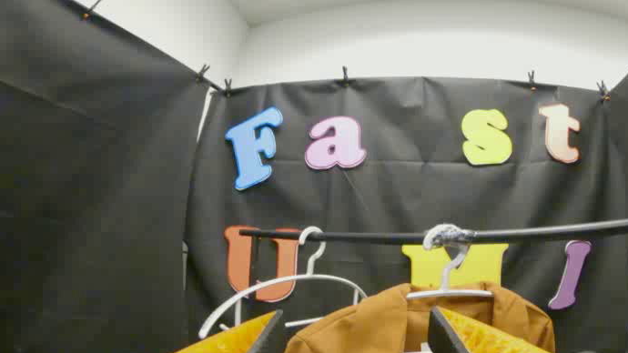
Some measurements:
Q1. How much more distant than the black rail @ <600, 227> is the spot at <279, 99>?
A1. 986 millimetres.

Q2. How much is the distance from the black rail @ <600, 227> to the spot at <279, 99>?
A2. 1146 millimetres.

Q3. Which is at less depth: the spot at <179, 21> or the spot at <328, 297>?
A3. The spot at <328, 297>.

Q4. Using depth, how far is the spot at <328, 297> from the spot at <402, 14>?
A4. 1994 millimetres.

